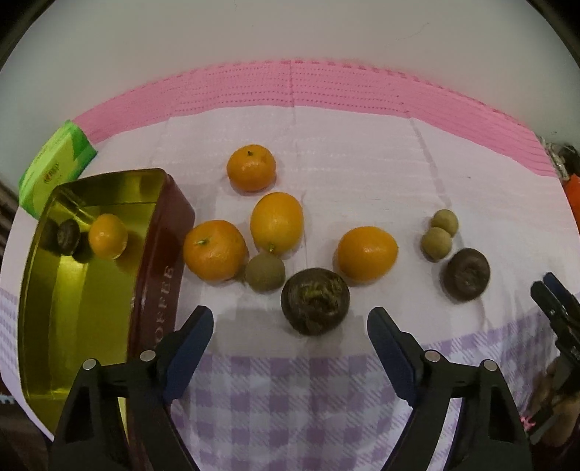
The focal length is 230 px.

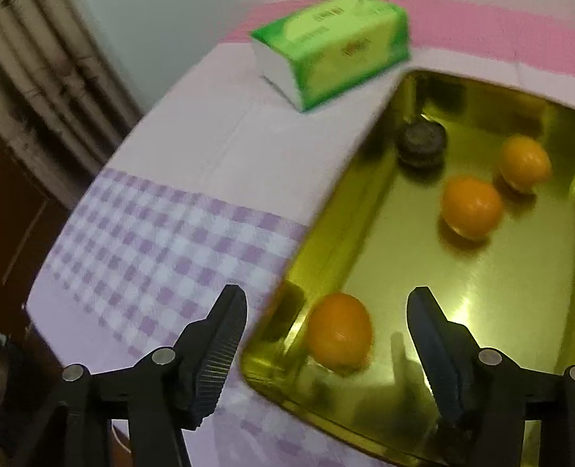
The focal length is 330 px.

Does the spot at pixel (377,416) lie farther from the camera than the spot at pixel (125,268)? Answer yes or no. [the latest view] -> No.
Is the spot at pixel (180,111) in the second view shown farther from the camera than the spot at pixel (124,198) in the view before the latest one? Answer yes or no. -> Yes.
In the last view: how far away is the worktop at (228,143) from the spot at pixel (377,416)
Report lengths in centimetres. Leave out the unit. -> 24.9
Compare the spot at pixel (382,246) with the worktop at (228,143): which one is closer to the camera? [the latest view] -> spot at pixel (382,246)
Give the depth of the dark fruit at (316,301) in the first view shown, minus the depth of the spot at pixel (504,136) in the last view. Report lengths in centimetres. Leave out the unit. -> -8.6
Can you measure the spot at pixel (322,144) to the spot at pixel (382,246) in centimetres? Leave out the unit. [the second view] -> 10.3
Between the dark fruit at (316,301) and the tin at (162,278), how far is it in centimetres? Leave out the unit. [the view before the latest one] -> 9.4
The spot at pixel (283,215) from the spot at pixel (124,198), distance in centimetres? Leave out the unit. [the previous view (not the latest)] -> 15.0
